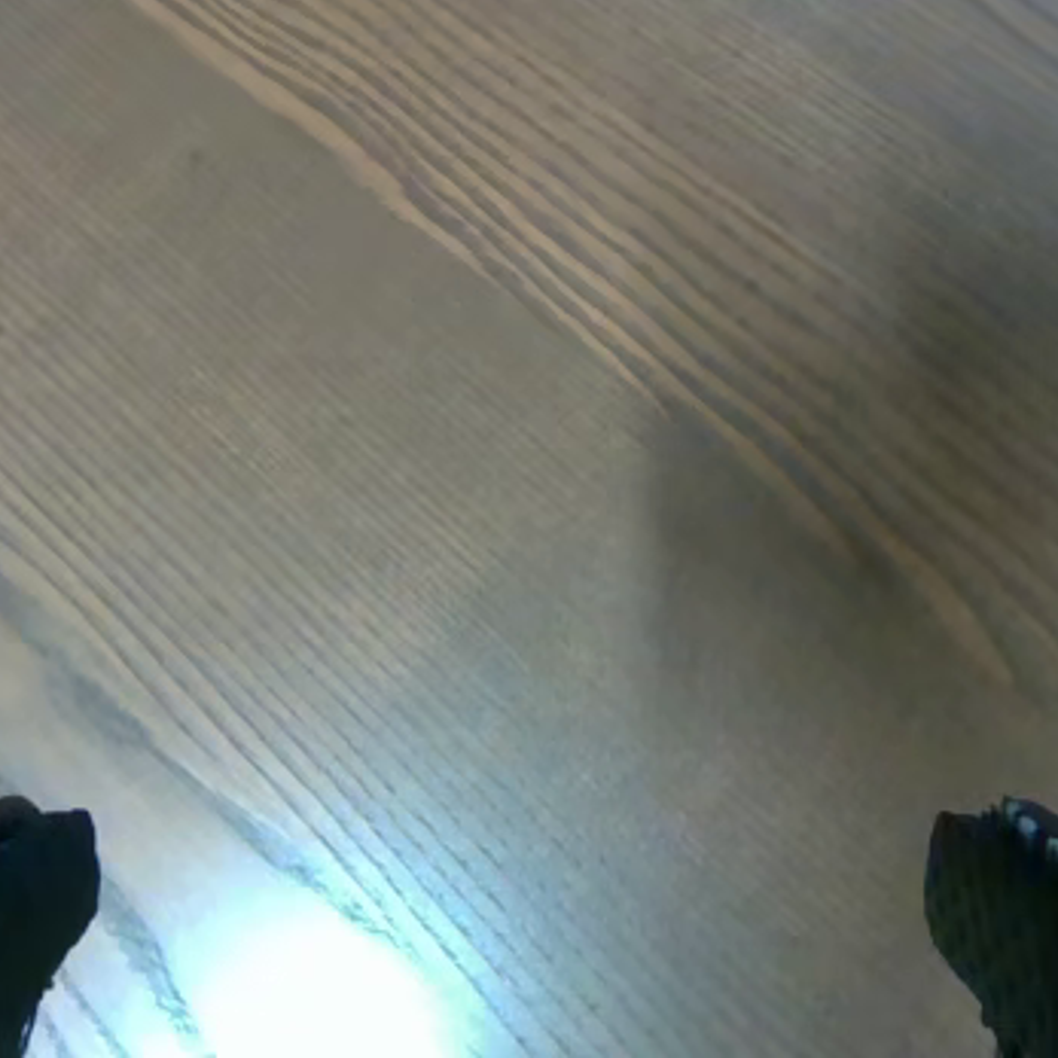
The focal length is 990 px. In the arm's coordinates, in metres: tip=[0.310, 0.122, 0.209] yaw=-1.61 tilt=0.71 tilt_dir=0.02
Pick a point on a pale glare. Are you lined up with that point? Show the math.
Pale glare: pixel (315, 992)
Going straight down, the gripper lands at: (544, 795)
Gap right in the image ~ -0.069 m
Gap up in the image ~ -0.059 m
Image right, in the arm's axes = (cos(yaw), sin(yaw)) = (cos(-1.61), sin(-1.61)) = (-0.039, -0.999)
Image up, in the arm's axes = (-sin(yaw), cos(yaw)) = (0.999, -0.039)
Move = gap right * image right + gap up * image up = -0.069 * (-0.039, -0.999) + (-0.059) * (0.999, -0.039) = (-0.056, 0.071) m
Target = tip + move = (0.310, 0.122) + (-0.056, 0.071) = (0.254, 0.193) m
Length of the move = sqrt((-0.056)**2 + 0.071**2) = 0.090 m
Lined up (within 0.02 m)? 0.090 >= 0.02, so no
